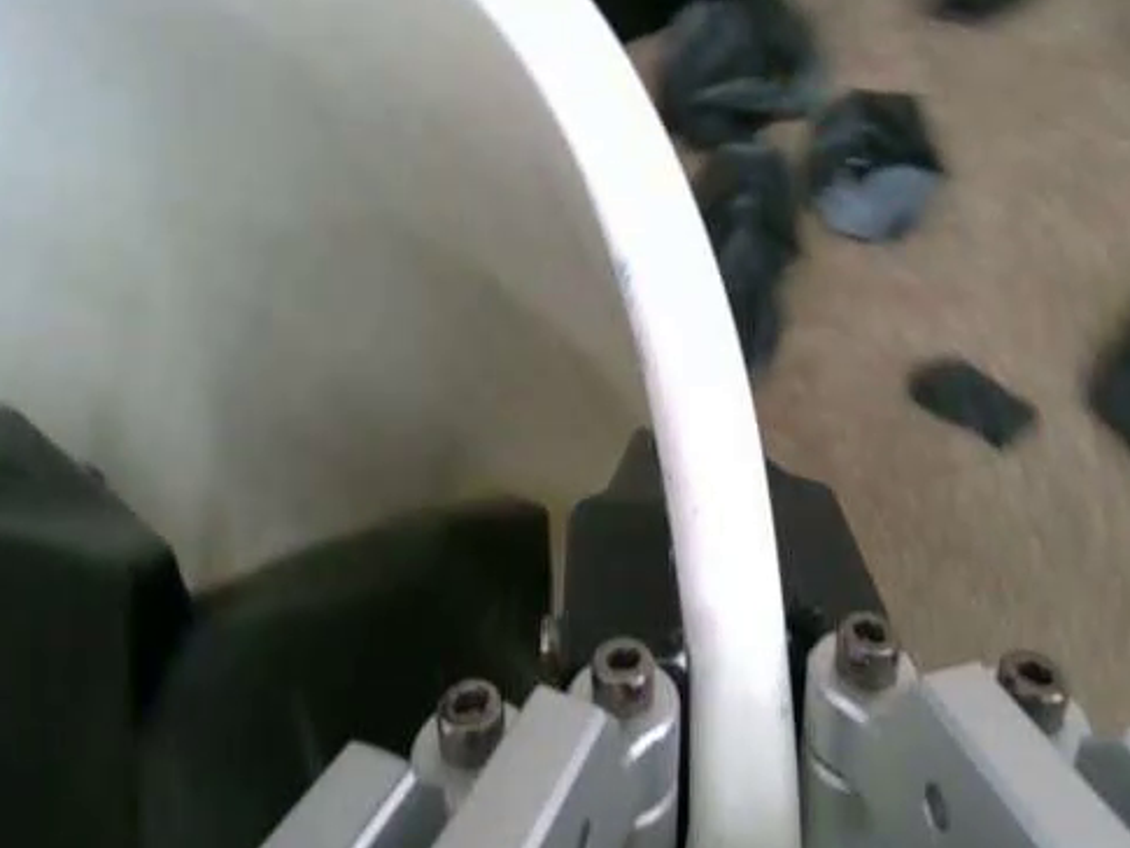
[request] With the gripper opened to 52 mm, will the garbage bag at pixel (739, 66) fit between the fingers? Answer in JSON.
[reply] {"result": false}
[request] what is distance of the garbage bag at pixel (739, 66) to the camera
(Unit: millimeters) Answer in JSON.
[reply] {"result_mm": 403}
